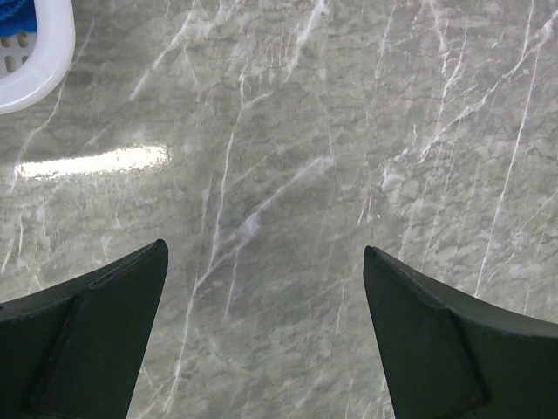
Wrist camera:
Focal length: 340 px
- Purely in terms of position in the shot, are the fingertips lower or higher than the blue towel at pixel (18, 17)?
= lower
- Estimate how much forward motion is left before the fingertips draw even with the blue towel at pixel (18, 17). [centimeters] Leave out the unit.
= 13.6
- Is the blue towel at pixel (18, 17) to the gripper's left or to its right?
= left
